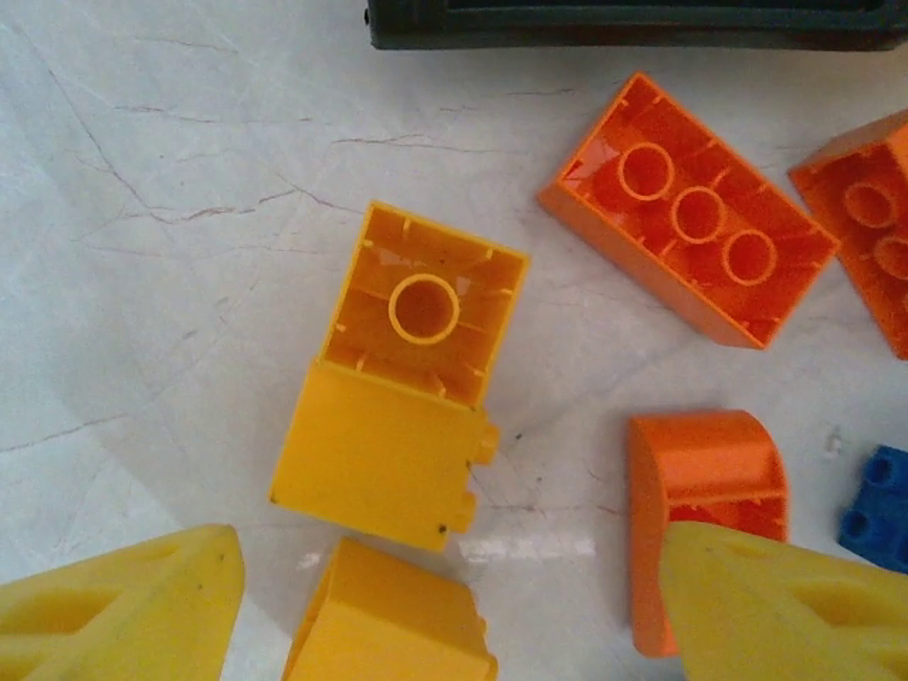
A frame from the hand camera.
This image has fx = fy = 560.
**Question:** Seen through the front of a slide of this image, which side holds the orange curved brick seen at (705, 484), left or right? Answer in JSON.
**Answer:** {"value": "right"}

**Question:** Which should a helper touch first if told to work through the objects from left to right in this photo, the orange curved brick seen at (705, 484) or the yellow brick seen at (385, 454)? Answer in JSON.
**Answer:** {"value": "the yellow brick"}

